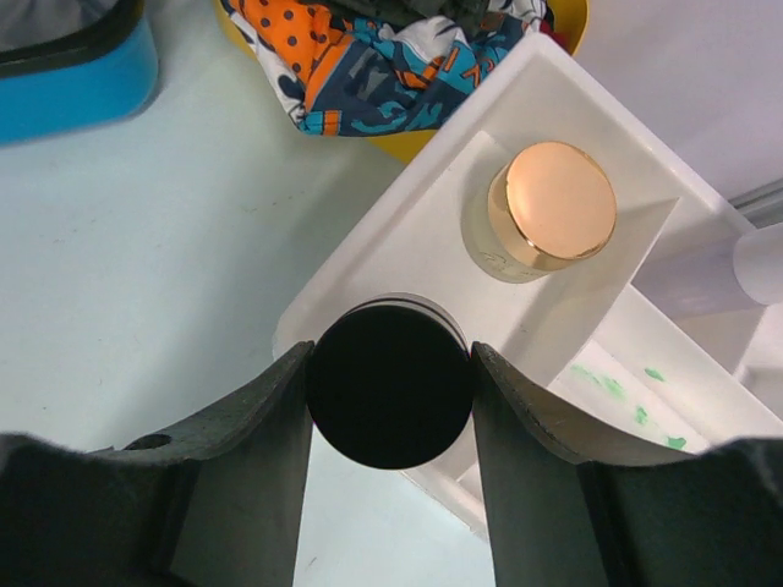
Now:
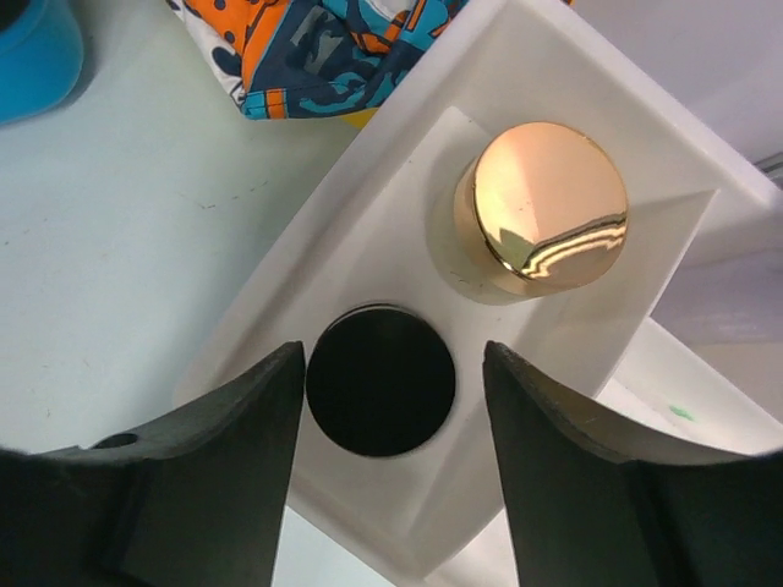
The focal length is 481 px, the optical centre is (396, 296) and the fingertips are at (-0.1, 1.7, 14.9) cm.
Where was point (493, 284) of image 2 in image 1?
[517, 260]
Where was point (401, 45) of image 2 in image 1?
[438, 83]
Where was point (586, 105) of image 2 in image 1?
[586, 132]
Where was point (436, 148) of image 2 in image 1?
[467, 162]
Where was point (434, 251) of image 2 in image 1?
[467, 237]
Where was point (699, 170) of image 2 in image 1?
[667, 183]
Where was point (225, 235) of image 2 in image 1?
[263, 235]
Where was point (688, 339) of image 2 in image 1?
[662, 309]
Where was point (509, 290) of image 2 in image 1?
[529, 265]
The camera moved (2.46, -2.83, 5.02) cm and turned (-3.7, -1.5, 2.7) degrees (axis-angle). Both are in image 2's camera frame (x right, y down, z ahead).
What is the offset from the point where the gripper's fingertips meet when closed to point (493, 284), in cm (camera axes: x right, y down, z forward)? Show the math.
In image 1: (517, 260)
Lens distortion: small
Corrected for the turn = (517, 260) rotated by (3.7, 1.5, -2.7) degrees = (529, 222)
Shift in y = 222 - 284 = -62 px
Pixels from centre = 222 - 296 = -74 px
Depth = (focal length * move down - pixels from centre * move ahead) / shift = (481 * (-2.83) - (-74) * 5.02) / (-62) = (-1361.23 - (-371.48)) / (-62) = -989.75 / (-62) = 16.0 cm
Right of the camera = (x - centre x) * depth / focal length = (493 - 396) * 16.0 / 481 = 3.2 cm
Down from the camera = (y - centre y) * depth / focal length = (284 - 296) * 16.0 / 481 = -0.4 cm
Offset = (right, down, depth) - fingertips = (3.2, -0.4, 16.0) - (-0.1, 1.7, 14.9) = (3.3, -2.1, 1.1) cm
Would closing now pinch that exact spot? no
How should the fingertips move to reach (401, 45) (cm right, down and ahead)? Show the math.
In image 1: (438, 83)
Lens distortion: small
Corrected for the turn = (438, 83) rotated by (3.7, 1.5, -2.7) degrees = (441, 42)
Shift in x = 441 - 401 = 40 px
Pixels from centre = 441 - 396 = 45 px
Depth = (focal length * move right - pixels from centre * move ahead) / shift = (481 * 2.46 - 45 * 5.02) / 40 = (1183.26 - 225.9) / 40 = 957.36 / 40 = 23.9 cm
Right of the camera = (x - centre x) * depth / focal length = (401 - 396) * 23.9 / 481 = 0.2 cm
Down from the camera = (y - centre y) * depth / focal length = (45 - 296) * 23.9 / 481 = -12.5 cm
Offset = (right, down, depth) - fingertips = (0.2, -12.5, 23.9) - (-0.1, 1.7, 14.9) = (0.3, -14.2, 9.0) cm
Would closing now pinch that exact spot? no
